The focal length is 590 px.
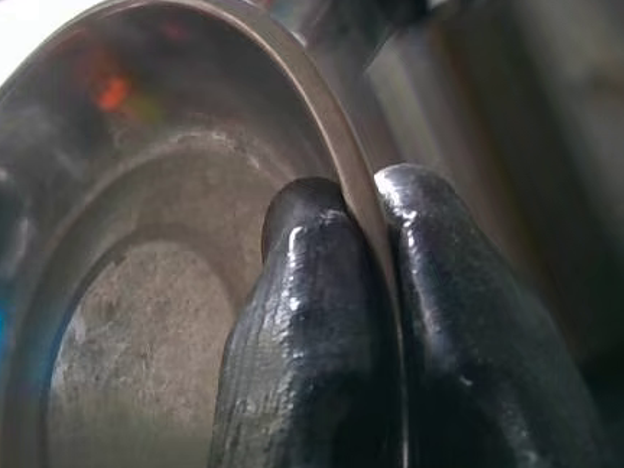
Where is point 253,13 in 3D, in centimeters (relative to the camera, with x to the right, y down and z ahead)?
(-1.1, -4.1, 10.5)

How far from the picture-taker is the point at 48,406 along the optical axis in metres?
0.17

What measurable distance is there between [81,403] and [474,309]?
143mm

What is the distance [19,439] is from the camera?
0.574ft

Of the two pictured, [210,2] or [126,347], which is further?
[126,347]

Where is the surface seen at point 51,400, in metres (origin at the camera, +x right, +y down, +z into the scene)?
(-0.080, 0.051, 0.175)

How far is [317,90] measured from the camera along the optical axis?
0.09m

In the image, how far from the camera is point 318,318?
0.06 metres

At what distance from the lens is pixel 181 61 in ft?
0.46

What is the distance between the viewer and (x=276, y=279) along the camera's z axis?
0.07m

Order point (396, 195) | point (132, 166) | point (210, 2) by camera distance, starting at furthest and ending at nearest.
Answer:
point (132, 166)
point (210, 2)
point (396, 195)

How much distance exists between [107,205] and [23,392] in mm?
65

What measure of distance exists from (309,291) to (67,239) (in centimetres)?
14.4

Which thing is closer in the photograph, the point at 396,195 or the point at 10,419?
the point at 396,195

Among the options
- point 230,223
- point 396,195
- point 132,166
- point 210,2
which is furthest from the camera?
point 132,166

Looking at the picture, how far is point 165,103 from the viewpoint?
15.5 centimetres

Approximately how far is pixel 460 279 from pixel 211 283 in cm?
9.5

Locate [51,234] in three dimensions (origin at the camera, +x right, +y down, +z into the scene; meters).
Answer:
(-0.085, 0.000, 0.185)

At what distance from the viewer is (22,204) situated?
0.595 feet

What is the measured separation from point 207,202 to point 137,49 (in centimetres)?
4.3

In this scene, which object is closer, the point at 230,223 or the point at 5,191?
the point at 230,223

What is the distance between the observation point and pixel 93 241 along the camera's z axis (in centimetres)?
17.9

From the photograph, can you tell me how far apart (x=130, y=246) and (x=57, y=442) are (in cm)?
6.2
